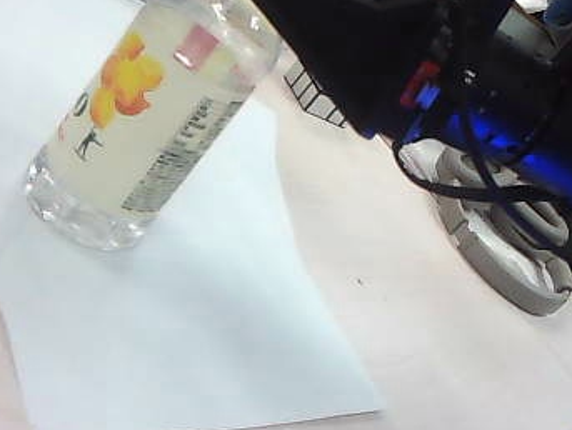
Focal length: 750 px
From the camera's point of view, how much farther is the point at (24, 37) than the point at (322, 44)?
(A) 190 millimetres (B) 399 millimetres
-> (A)
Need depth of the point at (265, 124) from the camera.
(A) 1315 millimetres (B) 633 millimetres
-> (B)
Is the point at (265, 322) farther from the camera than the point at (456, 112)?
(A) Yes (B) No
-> (A)
